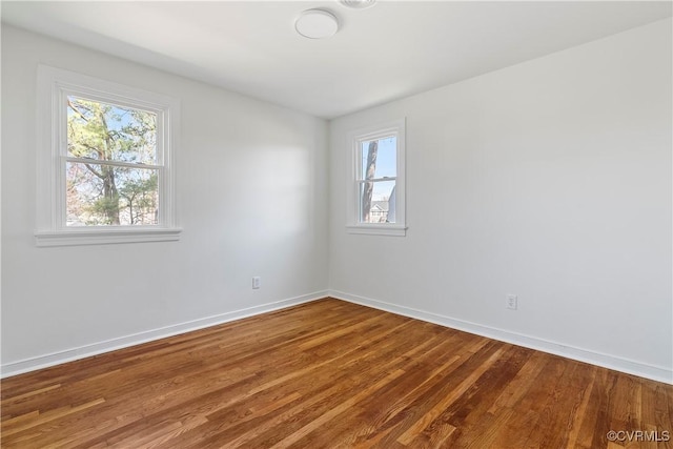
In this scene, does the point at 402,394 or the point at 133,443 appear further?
the point at 402,394

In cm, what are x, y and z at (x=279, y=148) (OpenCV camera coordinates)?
(-70, -93, 396)

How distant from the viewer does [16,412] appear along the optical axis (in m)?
1.86

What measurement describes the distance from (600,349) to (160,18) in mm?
4009

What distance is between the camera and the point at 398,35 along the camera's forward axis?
2.40 m

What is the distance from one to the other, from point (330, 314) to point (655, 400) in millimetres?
2660

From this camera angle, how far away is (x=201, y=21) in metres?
2.25

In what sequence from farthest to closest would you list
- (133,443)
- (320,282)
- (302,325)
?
(320,282)
(302,325)
(133,443)

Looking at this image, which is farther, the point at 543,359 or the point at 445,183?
the point at 445,183

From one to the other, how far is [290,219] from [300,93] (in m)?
1.49

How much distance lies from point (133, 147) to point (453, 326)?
11.4ft

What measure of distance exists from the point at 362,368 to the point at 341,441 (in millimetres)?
785

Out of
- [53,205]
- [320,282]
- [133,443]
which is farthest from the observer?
[320,282]

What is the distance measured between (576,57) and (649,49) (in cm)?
42

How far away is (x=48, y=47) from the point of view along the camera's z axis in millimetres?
2428

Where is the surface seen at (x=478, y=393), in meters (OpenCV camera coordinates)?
(0.92, 1.09, 2.08)

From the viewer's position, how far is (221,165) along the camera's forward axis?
11.2ft

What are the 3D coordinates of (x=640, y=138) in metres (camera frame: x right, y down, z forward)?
(2.17, -0.61, 2.31)

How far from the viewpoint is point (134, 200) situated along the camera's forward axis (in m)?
2.91

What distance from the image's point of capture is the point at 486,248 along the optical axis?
10.1 feet

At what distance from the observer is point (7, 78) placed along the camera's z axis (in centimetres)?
227

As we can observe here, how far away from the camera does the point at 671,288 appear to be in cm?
222
